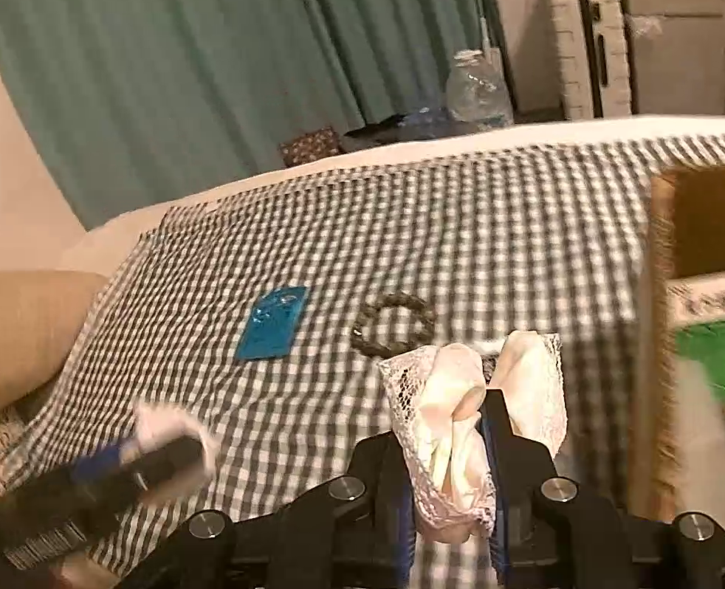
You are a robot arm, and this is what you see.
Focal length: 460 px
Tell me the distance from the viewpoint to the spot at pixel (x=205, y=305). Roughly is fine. 59 cm
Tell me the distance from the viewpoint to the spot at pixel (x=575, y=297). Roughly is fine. 37 cm
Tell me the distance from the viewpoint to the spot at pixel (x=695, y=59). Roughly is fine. 122 cm
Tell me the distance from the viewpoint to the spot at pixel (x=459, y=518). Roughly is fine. 10 cm
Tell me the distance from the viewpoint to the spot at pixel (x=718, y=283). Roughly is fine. 19 cm
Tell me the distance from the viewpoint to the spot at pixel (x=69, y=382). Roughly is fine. 60 cm
